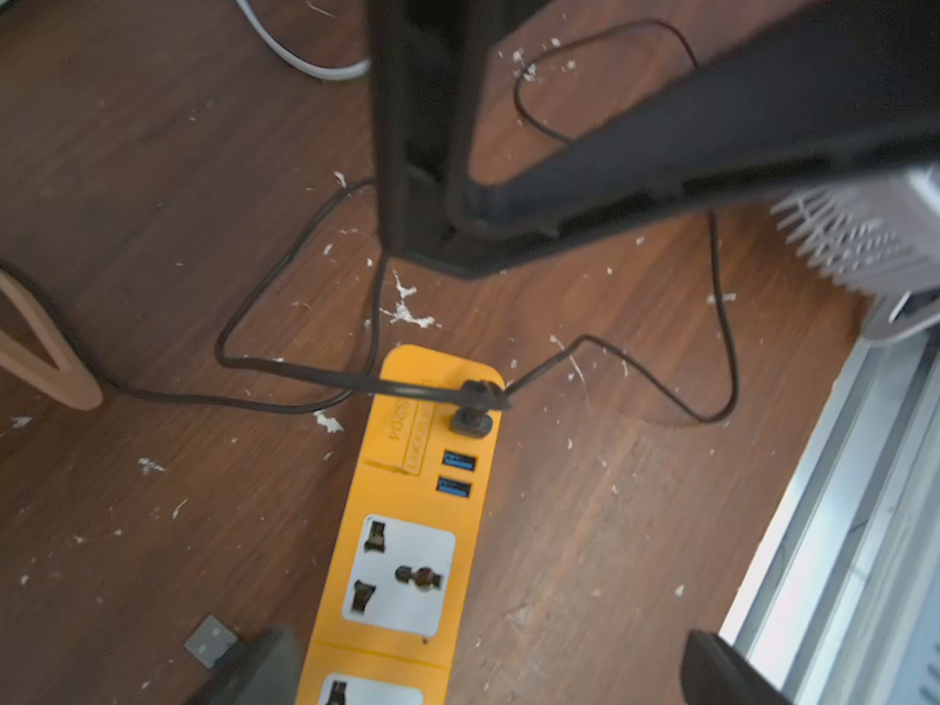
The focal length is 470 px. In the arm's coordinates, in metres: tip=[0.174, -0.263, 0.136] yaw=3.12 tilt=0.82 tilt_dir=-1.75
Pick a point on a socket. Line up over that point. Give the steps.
Socket: pixel (402, 560)
Spot straight below the gripper: (445, 583)
Offset right in the picture ≈ -0.016 m
Offset up in the picture ≈ 0.007 m
Picture right, in the arm's axes = (cos(yaw), sin(yaw)) = (cos(3.12), sin(3.12)) = (-1.000, 0.022)
Picture up, in the arm's axes = (-sin(yaw), cos(yaw)) = (-0.022, -1.000)
Move = offset right × picture right + offset up × picture up = -0.016 × (-1.000, 0.022) + 0.007 × (-0.022, -1.000) = (0.016, -0.007) m
New position = tip + move = (0.174, -0.263) + (0.016, -0.007) = (0.190, -0.270) m
Distance to move = √(0.016² + (-0.007)²) = 0.017 m
Lined up to begin with (within 0.02 m)? 0.017 < 0.02, so yes
